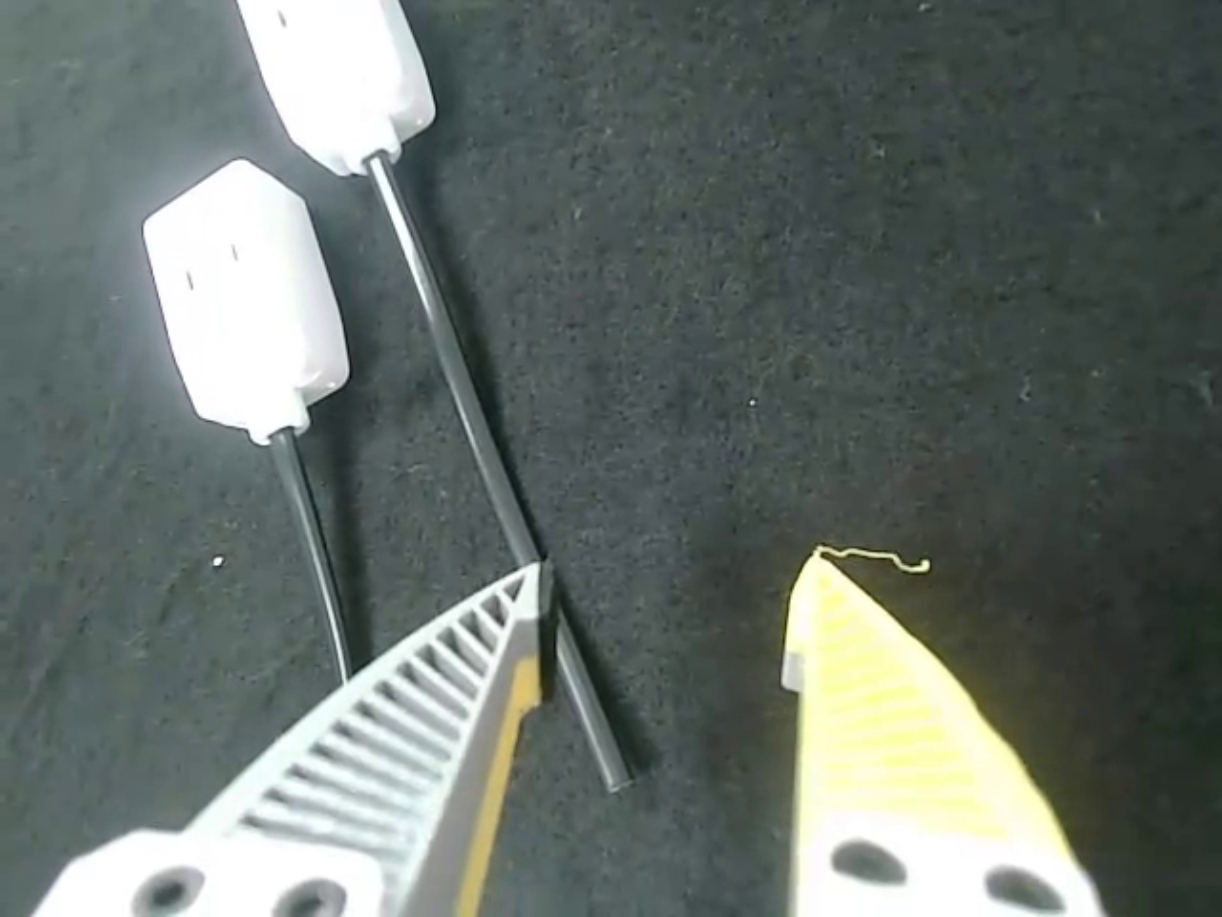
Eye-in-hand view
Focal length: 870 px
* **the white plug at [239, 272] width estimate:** 33 millimetres
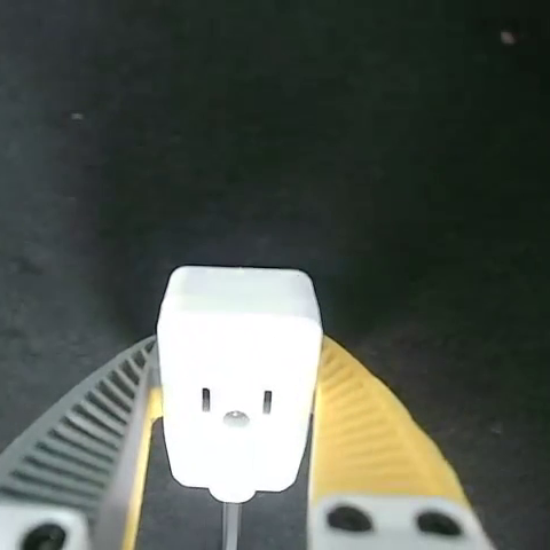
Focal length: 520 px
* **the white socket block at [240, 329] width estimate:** 32 millimetres
